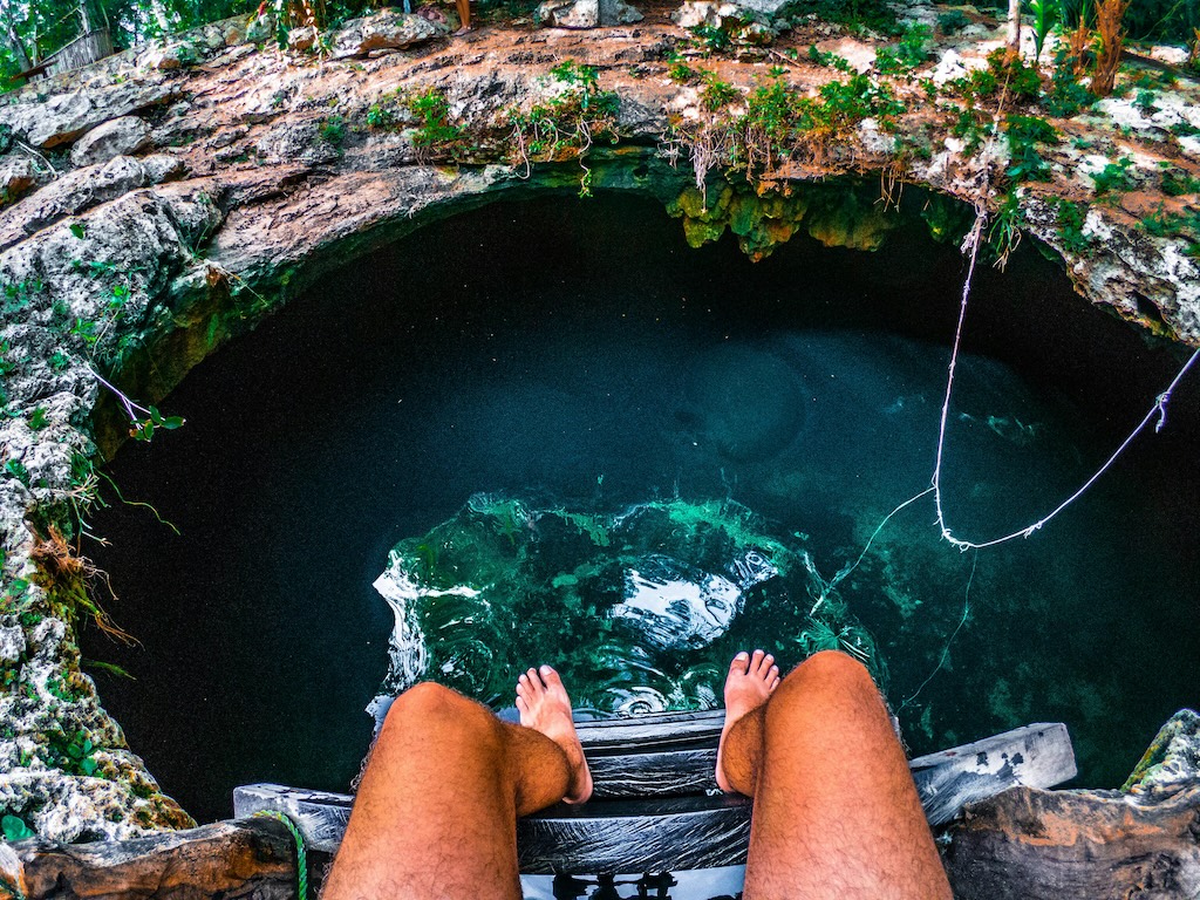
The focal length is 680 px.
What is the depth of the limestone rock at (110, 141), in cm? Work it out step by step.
Opposite edges: (71, 151), (150, 128)
Actual span ≈ 35.3 cm
Span in pixels = √((150 - 71)² + (151 - 128)²) = 82 px
Depth = focal length · actual span / span in pixels = 680 · 35.3 / 82 = 292.7 cm
